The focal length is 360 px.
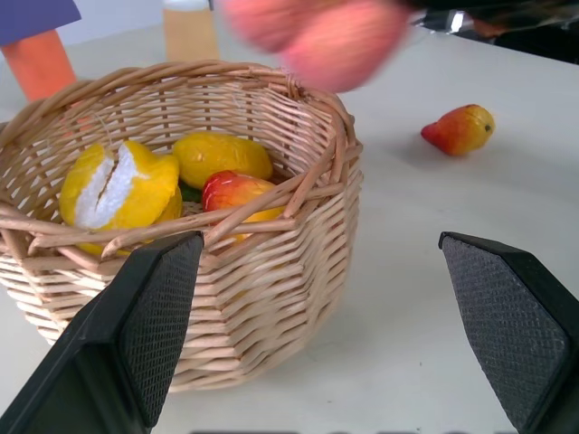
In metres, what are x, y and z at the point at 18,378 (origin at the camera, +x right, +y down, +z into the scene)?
(-0.142, 0.084, 0.184)

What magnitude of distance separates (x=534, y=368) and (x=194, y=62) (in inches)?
10.48

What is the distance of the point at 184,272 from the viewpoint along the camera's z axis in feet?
0.294

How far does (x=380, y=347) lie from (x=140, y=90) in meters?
0.237

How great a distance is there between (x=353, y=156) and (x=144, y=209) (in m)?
0.126

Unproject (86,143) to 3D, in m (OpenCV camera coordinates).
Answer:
(-0.140, -0.052, 0.243)

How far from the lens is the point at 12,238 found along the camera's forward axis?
0.407 feet

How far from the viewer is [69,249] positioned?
0.121 metres

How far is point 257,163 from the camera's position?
0.271 metres

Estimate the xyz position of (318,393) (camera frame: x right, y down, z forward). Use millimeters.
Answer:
(15, 89, 181)

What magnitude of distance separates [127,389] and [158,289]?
0.019m

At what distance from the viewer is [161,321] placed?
74 mm

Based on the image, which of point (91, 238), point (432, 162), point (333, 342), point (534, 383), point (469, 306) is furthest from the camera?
point (432, 162)

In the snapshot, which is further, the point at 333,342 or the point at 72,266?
the point at 333,342

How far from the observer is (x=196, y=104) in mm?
277

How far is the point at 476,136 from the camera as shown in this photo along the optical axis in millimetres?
334

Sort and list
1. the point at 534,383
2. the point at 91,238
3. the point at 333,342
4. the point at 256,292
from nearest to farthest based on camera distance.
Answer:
the point at 534,383 < the point at 91,238 < the point at 256,292 < the point at 333,342

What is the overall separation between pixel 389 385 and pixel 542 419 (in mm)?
133

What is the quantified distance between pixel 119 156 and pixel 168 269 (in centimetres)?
18.5

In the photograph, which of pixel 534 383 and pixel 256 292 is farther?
pixel 256 292

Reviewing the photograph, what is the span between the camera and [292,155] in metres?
0.269

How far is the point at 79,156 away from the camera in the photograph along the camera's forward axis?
23.7cm
